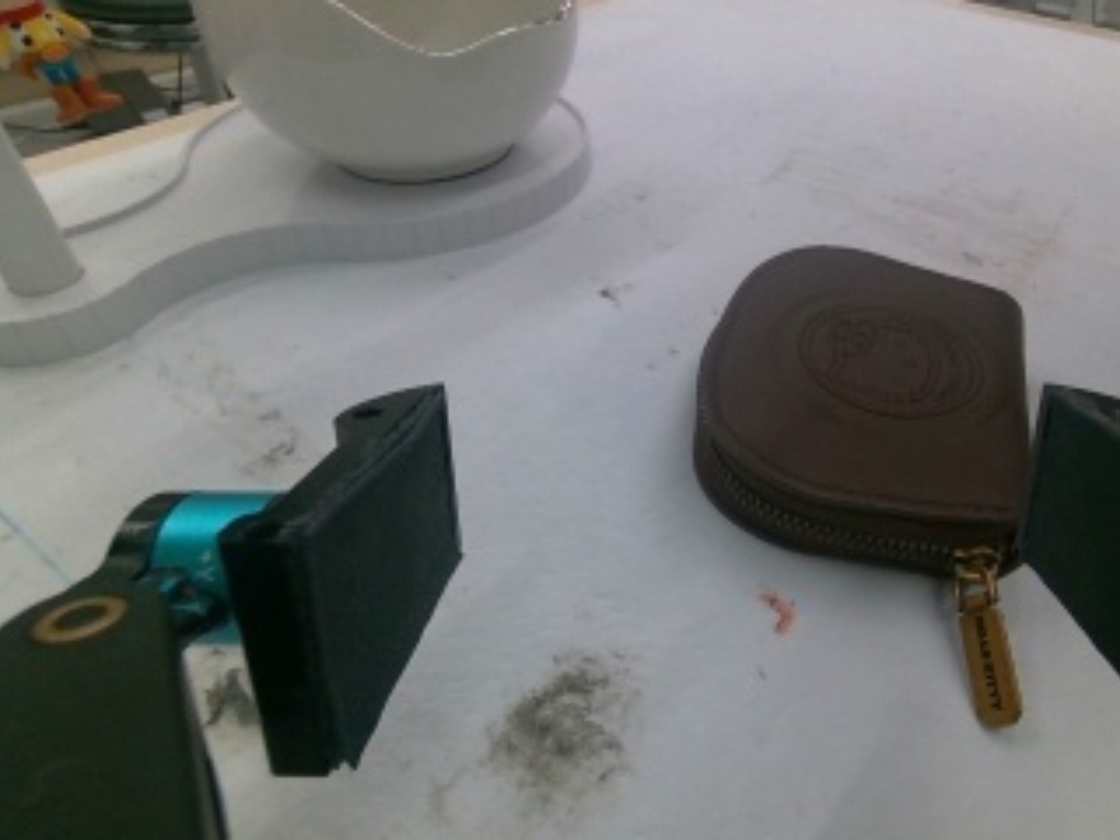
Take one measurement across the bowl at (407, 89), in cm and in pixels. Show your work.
True span ~ 11.3 cm
Edges: (236, 91), (558, 91)
Apparent span = 558 - 236 = 322 px
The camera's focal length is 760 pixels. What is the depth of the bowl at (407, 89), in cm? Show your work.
Depth = focal length * true span / apparent span = 760 * 11.3 / 322 = 26.7 cm
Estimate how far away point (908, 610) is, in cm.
17.8
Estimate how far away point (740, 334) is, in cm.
21.1
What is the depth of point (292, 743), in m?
0.073
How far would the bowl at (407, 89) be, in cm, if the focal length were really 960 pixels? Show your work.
Depth = focal length * true span / apparent span = 960 * 11.3 / 322 = 33.7 cm
